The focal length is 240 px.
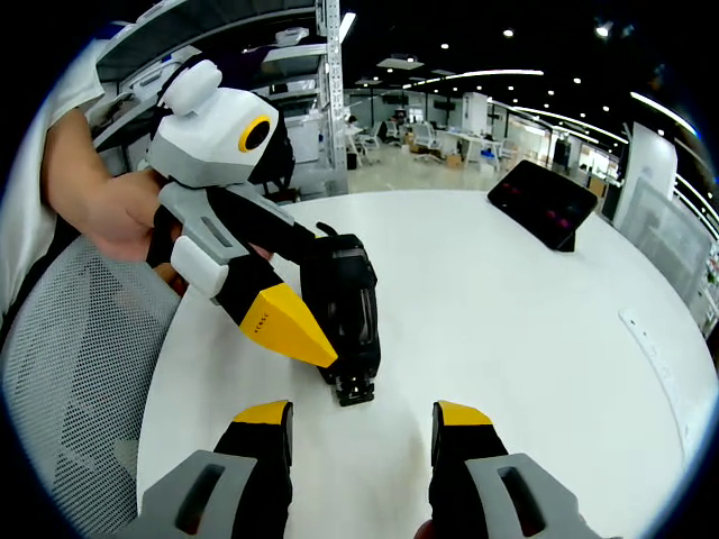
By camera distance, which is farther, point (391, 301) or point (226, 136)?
point (391, 301)

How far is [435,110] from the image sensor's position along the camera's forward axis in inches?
167.88

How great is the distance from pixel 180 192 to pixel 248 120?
52mm

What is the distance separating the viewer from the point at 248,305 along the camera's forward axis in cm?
9.7

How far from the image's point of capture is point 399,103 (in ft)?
14.05

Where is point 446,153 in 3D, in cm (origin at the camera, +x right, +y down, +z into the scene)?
(152.2, -240.7, 365.0)

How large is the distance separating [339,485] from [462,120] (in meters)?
5.98

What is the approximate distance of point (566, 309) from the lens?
203mm

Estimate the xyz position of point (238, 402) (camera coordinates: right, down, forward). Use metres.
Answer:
(-0.095, 0.090, 0.149)

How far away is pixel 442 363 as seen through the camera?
174mm

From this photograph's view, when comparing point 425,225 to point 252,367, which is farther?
point 425,225

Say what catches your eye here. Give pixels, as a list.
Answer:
- mesh chair (79, 338)

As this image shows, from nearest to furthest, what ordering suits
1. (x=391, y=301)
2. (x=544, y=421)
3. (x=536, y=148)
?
(x=544, y=421) → (x=391, y=301) → (x=536, y=148)

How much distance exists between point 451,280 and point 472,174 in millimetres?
3665

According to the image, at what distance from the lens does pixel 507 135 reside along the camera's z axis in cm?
376.3

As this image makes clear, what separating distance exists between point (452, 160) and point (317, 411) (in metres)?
4.22

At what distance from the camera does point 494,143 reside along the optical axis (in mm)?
3330

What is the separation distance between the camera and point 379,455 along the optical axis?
0.12 metres
